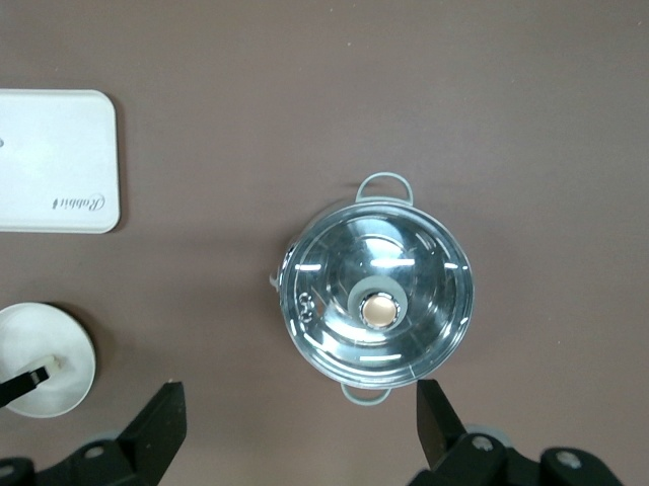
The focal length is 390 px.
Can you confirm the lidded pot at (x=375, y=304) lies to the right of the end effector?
Yes.
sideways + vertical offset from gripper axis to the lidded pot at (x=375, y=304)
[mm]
Right by 68 millimeters and down by 39 millimeters.
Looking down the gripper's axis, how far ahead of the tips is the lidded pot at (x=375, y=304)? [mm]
274 millimeters.
